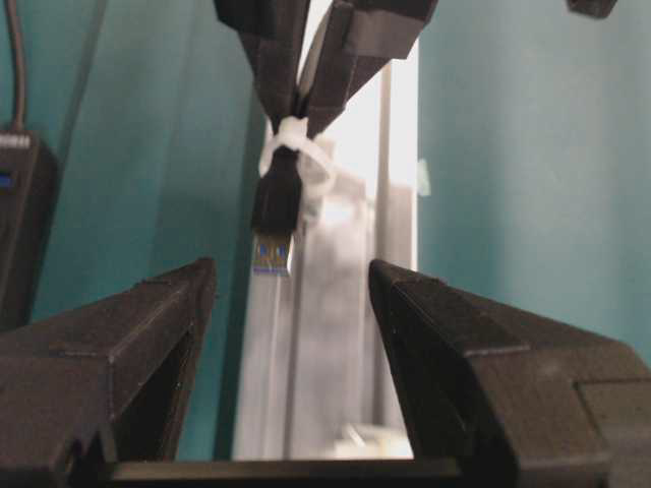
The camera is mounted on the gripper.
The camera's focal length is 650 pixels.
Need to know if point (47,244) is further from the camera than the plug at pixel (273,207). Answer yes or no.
Yes

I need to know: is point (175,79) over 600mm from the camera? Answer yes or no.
No

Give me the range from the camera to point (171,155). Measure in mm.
Approximately 275mm

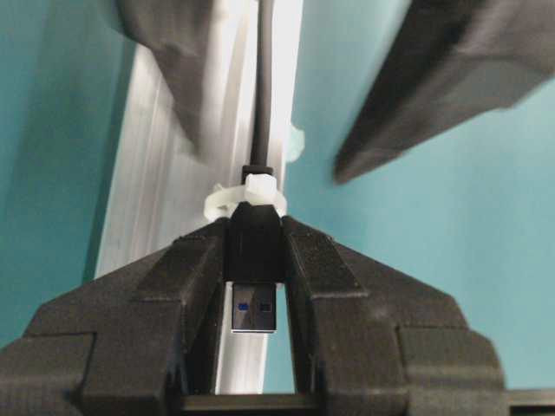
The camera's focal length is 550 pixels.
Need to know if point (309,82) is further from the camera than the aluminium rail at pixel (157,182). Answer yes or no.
Yes

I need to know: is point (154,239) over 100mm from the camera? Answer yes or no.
Yes

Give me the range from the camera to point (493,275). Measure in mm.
Approximately 226mm

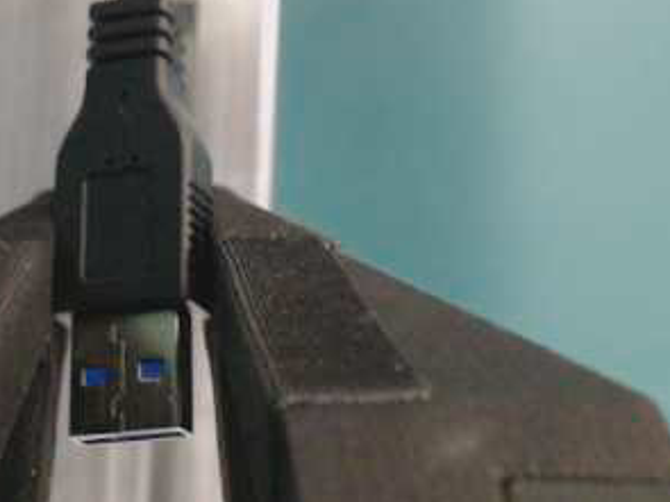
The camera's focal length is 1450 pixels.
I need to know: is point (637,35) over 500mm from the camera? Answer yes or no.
No

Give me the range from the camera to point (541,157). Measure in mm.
Approximately 229mm

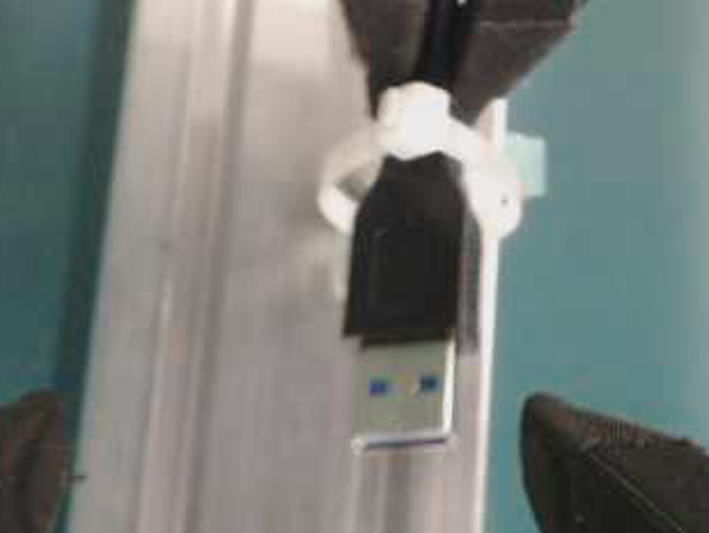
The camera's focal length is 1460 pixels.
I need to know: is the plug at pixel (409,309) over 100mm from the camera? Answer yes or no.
Yes

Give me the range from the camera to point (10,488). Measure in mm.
Approximately 130mm

